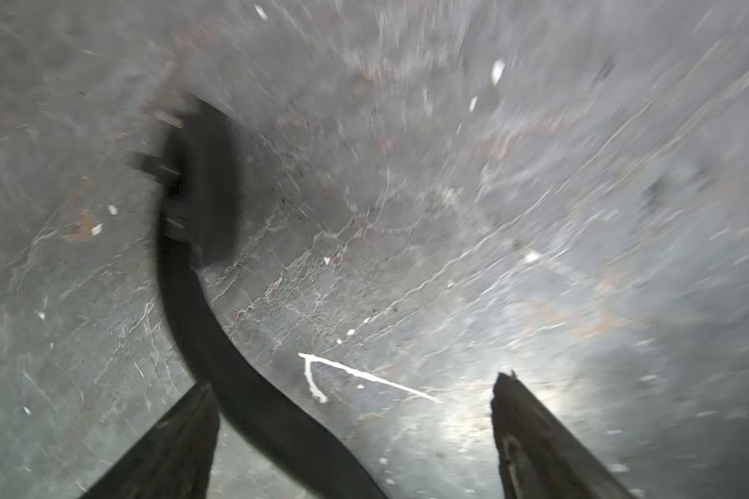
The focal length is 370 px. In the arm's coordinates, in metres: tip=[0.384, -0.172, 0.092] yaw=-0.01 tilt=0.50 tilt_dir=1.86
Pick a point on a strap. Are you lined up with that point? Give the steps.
Strap: at (196, 297)
Where the gripper would land: (380, 324)
Error right in the image ≈ -0.092 m
Error up in the image ≈ 0.008 m
Image right, in the arm's axes = (cos(yaw), sin(yaw)) = (cos(-0.01), sin(-0.01)) = (1.000, -0.010)
Image up, in the arm's axes = (-sin(yaw), cos(yaw)) = (0.010, 1.000)
Move = error right × image right + error up × image up = -0.092 × (1.000, -0.010) + 0.008 × (0.010, 1.000) = (-0.092, 0.009) m
New position = tip + move = (0.384, -0.172) + (-0.092, 0.009) = (0.292, -0.163) m
Distance to move = √((-0.092)² + 0.009²) = 0.092 m
Lined up (within 0.02 m)? 0.092 ≥ 0.02, so no
